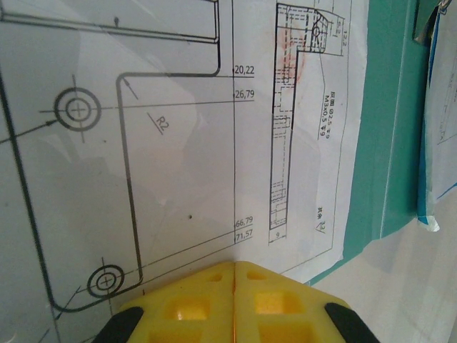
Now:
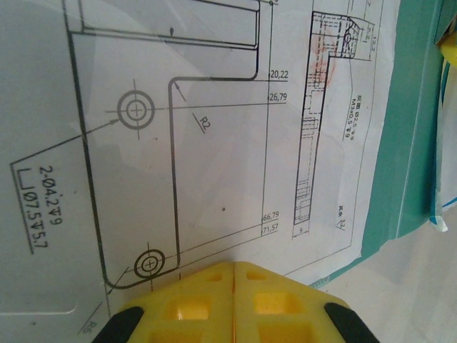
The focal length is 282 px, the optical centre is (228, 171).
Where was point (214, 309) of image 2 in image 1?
on the gripper
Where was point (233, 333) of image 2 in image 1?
on the gripper
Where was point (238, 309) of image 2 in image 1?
on the gripper
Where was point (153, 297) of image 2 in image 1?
on the gripper
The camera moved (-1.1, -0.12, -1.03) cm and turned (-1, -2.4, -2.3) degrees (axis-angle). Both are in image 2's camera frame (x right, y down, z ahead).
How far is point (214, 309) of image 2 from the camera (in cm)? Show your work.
Match in image 1: it moves with the camera, so can't triangulate
Depth by eye ≈ 6.4 cm
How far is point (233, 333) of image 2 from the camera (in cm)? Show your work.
Match in image 1: it moves with the camera, so can't triangulate
Depth by eye ≈ 5.6 cm
